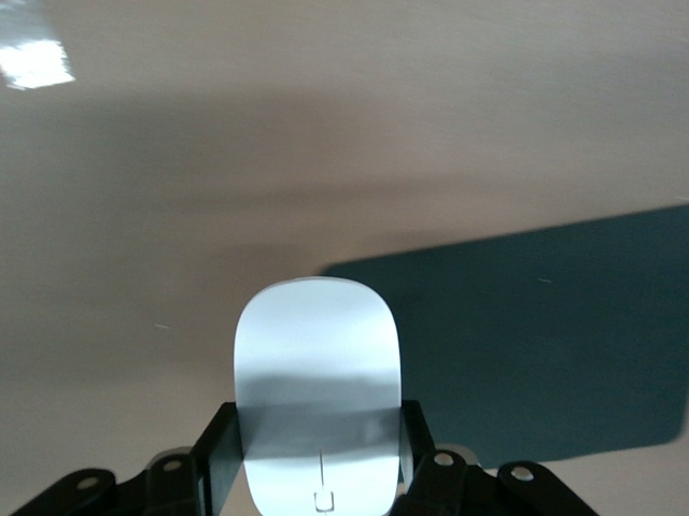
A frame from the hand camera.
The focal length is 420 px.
| real distance the surface at (x=210, y=355) to the surface at (x=27, y=355) (centimetres) | 10 |
| real distance the surface at (x=515, y=242) to the surface at (x=580, y=163) (centimetres) | 5 |
| real distance the surface at (x=143, y=310) to the surface at (x=410, y=443) (centimetres) | 16 |
